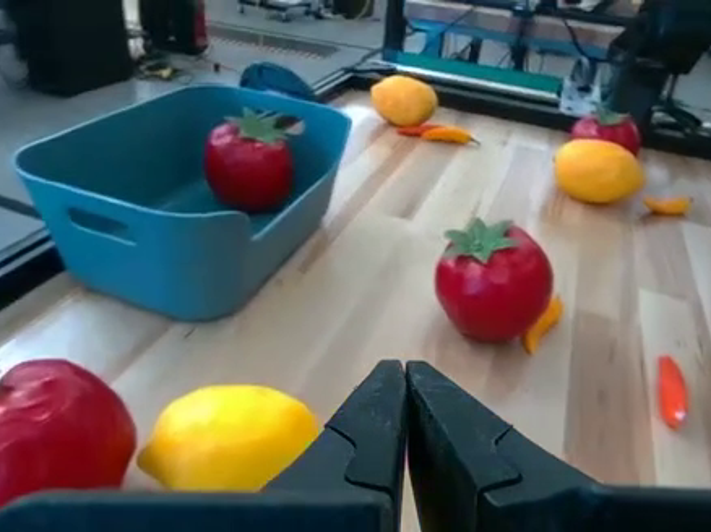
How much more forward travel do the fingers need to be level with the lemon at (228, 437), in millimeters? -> 70 mm forward.
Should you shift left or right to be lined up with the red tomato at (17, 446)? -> Easy: left.
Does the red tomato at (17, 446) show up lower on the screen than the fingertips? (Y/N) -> Y.
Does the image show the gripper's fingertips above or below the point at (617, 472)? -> In the image, the gripper's fingertips are above the point at (617, 472).
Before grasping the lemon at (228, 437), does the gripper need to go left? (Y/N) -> Y
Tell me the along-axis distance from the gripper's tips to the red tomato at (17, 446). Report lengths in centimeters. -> 4 cm along the approach axis.
